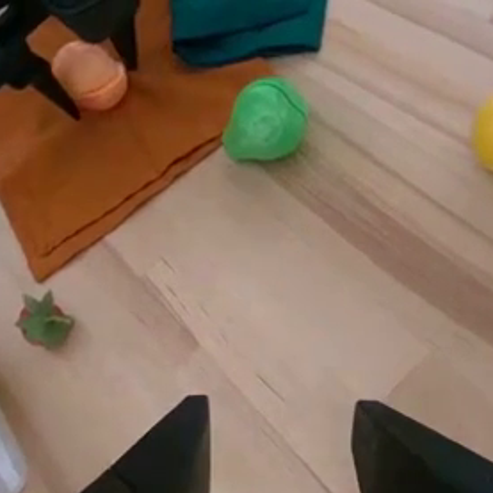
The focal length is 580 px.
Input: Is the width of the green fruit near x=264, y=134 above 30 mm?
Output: Yes
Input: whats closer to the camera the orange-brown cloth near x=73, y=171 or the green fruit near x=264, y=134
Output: The green fruit
